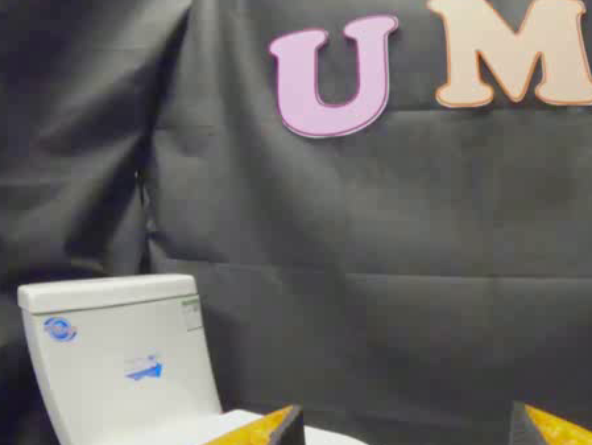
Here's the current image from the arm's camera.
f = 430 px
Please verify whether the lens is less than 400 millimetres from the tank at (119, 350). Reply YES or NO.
NO
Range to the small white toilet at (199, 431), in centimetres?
about 68.6 centimetres
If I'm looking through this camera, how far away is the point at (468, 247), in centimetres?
about 75.2 centimetres
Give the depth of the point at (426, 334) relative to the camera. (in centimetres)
about 78.3 centimetres
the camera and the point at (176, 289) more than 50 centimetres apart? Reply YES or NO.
YES
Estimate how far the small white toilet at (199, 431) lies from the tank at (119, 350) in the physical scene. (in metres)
about 0.215 metres
